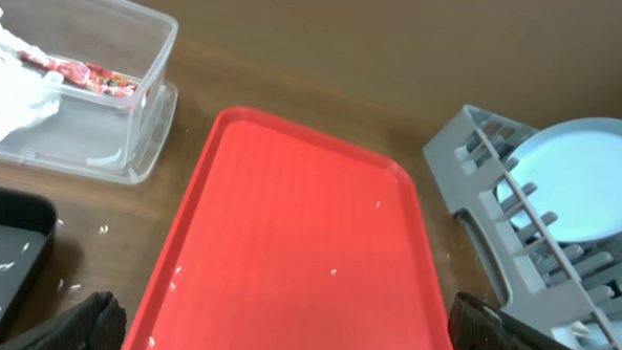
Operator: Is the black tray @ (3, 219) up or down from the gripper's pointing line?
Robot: It's down in the gripper's frame.
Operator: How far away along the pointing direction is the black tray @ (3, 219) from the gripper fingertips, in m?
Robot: Roughly 0.17m ahead of the tips.
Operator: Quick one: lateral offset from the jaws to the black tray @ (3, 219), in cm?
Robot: Close to 23cm to the left.
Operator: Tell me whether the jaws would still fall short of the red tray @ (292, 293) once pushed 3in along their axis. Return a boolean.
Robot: True
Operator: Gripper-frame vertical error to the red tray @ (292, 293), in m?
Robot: The gripper should go 0.17m down.
